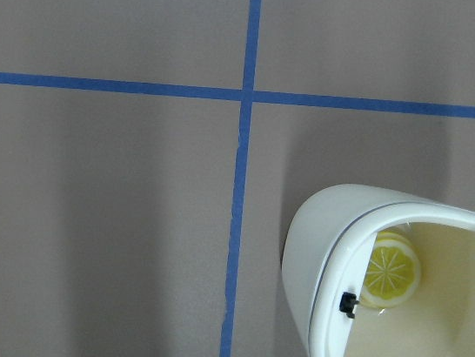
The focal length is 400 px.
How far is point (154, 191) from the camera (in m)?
0.362
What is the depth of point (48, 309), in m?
0.369
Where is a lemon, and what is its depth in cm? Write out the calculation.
Position in the image: (392, 278)
Endpoints: (384, 308), (404, 236)
Apparent span = sqrt((404 - 384)^2 + (308 - 236)^2) = 75 px
Physical span ≈ 6.4 cm
Distance from the camera = focal length * physical span / apparent span = 400 * 6.4 / 75 = 34.1 cm
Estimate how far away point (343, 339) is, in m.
0.233
